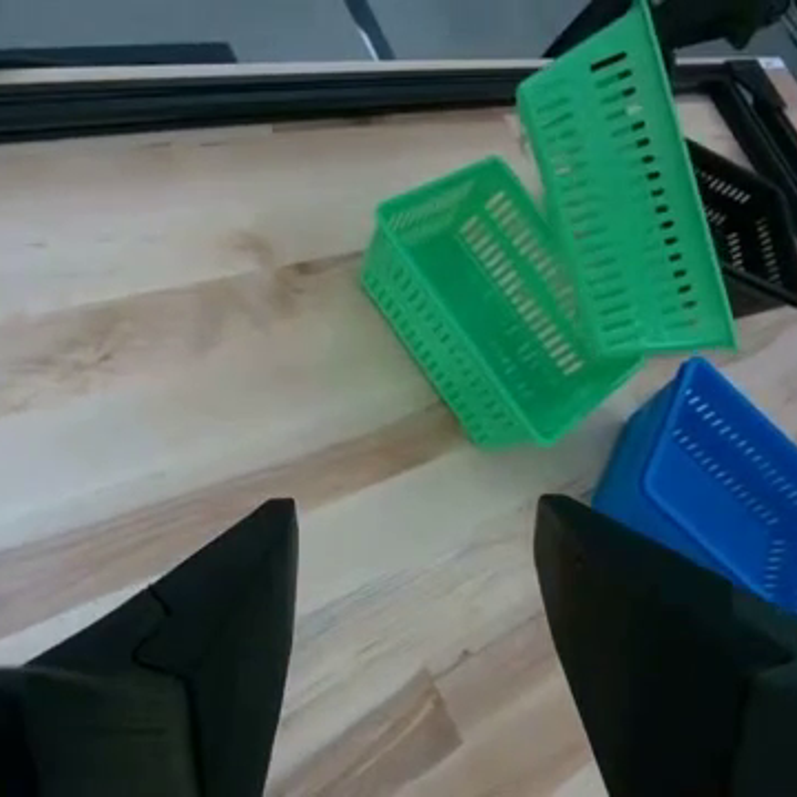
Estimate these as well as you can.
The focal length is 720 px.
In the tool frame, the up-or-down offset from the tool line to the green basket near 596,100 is 7.5 cm up.
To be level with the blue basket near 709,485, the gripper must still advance 33.0 cm.
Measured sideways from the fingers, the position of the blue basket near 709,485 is 22.6 cm right.
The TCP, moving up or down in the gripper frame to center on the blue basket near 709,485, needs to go 15.5 cm down.
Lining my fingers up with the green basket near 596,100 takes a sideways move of 10.1 cm right.
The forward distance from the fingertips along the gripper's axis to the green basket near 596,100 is 25.7 cm.
